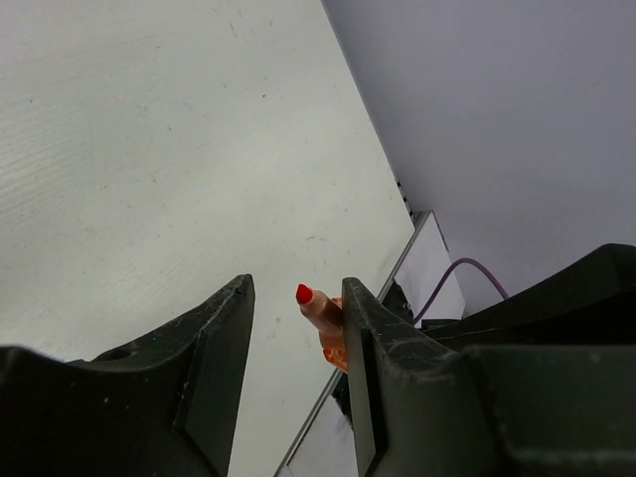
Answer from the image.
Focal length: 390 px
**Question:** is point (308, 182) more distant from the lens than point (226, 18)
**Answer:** Yes.

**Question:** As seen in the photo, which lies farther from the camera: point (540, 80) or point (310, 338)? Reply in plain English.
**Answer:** Between point (540, 80) and point (310, 338), the more distant from the lens is point (540, 80).

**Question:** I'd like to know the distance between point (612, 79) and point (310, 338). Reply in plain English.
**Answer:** The distance from point (612, 79) to point (310, 338) is 47.5 cm.

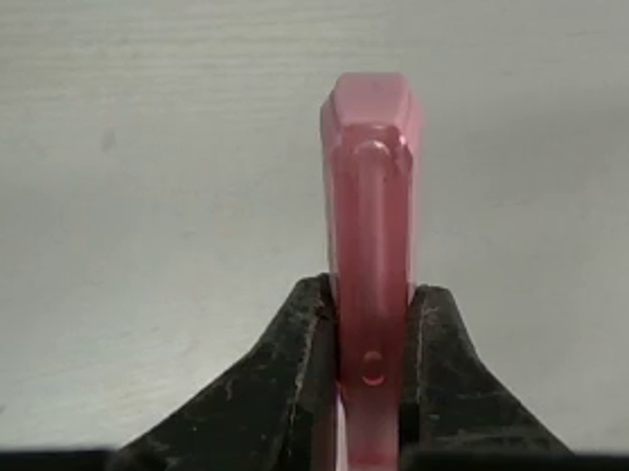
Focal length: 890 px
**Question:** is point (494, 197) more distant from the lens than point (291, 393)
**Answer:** Yes.

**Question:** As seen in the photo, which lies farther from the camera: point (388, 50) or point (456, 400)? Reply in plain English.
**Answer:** Between point (388, 50) and point (456, 400), the more distant from the lens is point (388, 50).

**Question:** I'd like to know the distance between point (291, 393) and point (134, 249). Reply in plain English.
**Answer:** The distance from point (291, 393) to point (134, 249) is 30.5 cm.

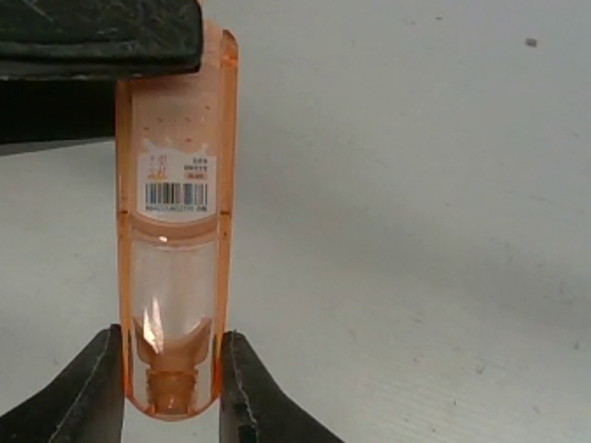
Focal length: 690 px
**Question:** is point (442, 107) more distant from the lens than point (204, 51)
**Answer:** Yes.

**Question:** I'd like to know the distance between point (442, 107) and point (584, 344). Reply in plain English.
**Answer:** The distance from point (442, 107) to point (584, 344) is 15.4 cm.

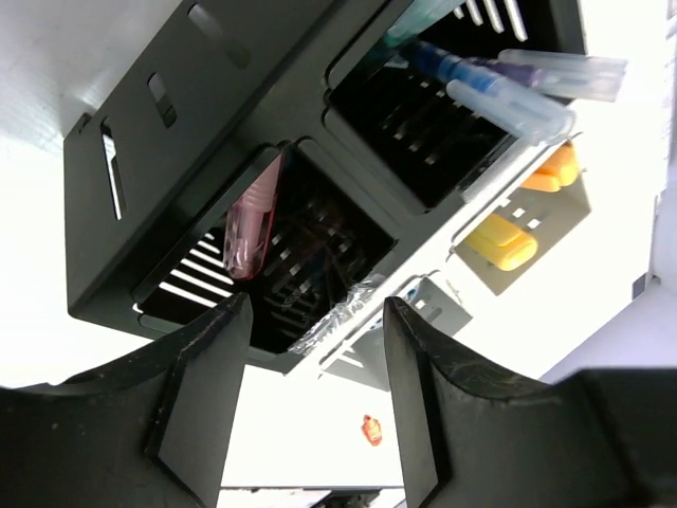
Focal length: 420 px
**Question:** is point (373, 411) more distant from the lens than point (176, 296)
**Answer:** Yes.

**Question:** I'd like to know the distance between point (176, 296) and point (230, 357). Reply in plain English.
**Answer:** The distance from point (176, 296) to point (230, 357) is 6.1 cm.

